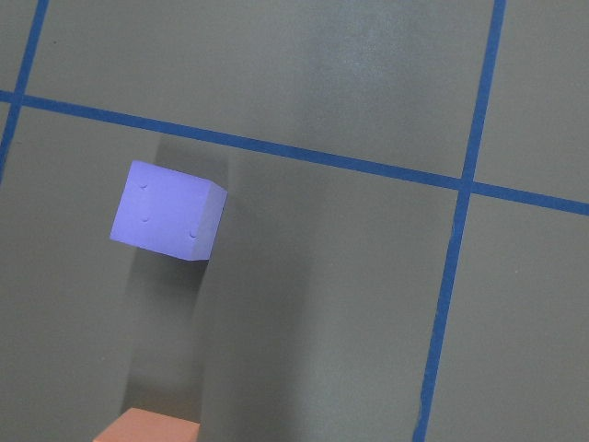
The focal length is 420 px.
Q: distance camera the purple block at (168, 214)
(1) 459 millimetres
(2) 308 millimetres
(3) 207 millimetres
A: (2)
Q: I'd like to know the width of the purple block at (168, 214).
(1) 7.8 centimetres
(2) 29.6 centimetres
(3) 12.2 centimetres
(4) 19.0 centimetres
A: (1)
